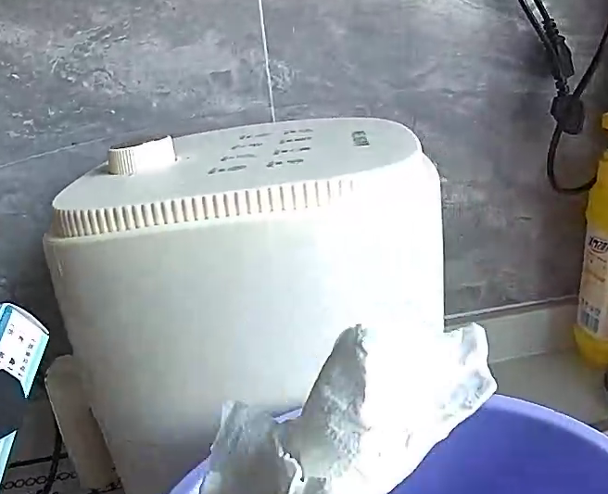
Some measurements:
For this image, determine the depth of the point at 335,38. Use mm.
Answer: 430
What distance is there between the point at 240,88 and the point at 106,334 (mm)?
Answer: 249
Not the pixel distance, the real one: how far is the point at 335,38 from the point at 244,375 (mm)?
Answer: 297
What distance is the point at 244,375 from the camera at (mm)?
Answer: 240
